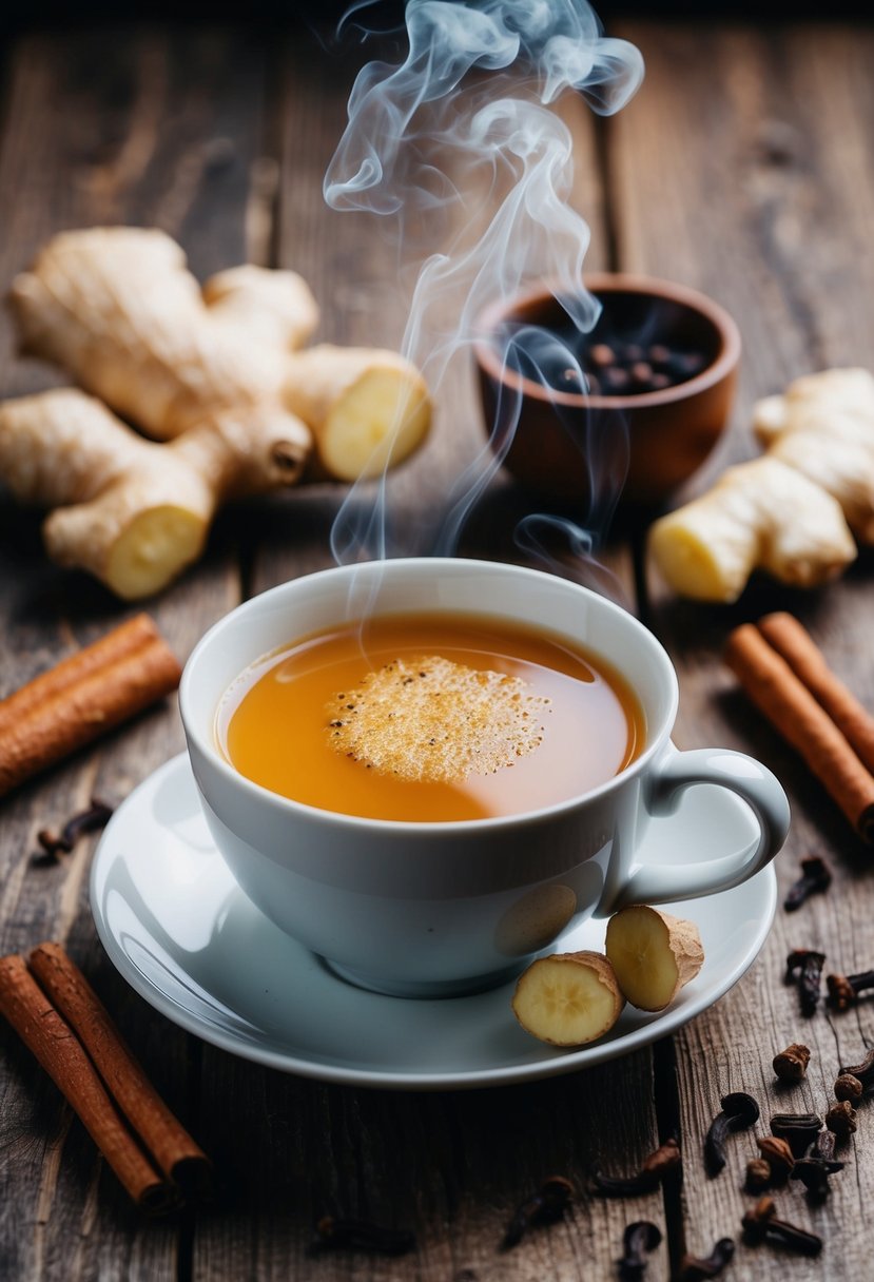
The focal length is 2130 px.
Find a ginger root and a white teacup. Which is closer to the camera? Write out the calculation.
Ginger root: pixel (783, 494), depth ≈ 62.9 cm
White teacup: pixel (462, 866), depth ≈ 42.5 cm
Comparison: 42.5 < 62.9
Closer: white teacup
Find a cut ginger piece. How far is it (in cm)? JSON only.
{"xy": [568, 997], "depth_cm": 43.6}
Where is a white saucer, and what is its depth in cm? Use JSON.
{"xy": [348, 1022], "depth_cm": 44.7}
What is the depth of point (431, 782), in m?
0.460
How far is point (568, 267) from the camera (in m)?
0.675
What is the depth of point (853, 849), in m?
0.533
